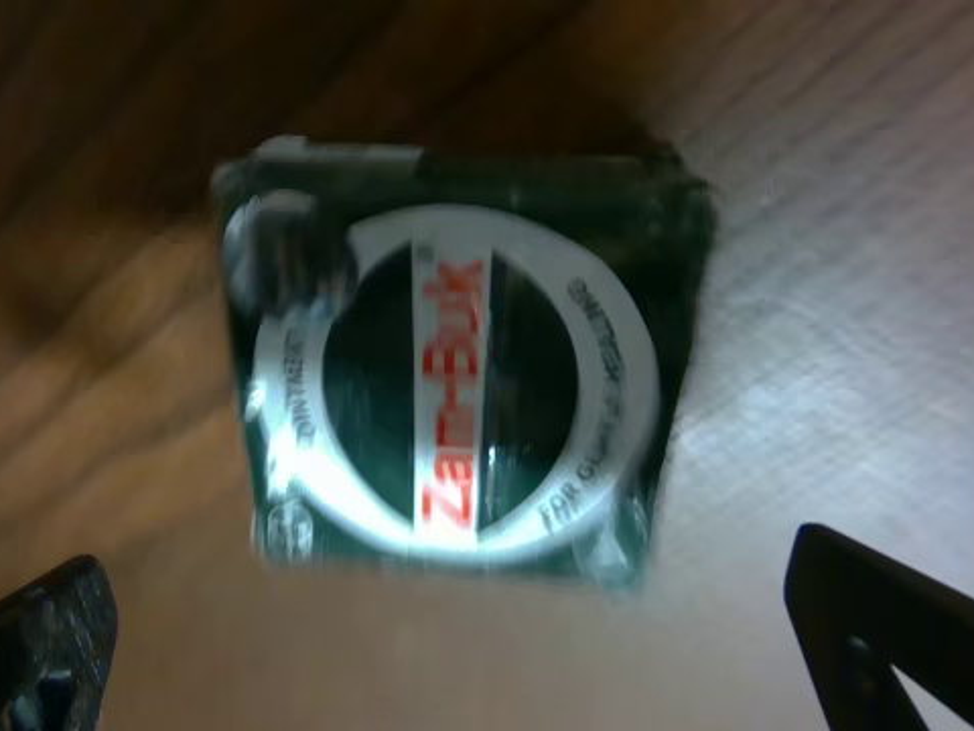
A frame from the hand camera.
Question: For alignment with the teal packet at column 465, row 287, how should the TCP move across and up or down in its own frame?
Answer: It's 0.4cm to the right and 4.4cm up in the gripper's frame.

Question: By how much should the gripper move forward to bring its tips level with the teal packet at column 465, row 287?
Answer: The teal packet at column 465, row 287 is 1.0cm ahead.

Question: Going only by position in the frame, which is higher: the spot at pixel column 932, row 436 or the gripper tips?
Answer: In the frame, the spot at pixel column 932, row 436 appears higher than the gripper tips.

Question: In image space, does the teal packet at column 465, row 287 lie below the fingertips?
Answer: No.

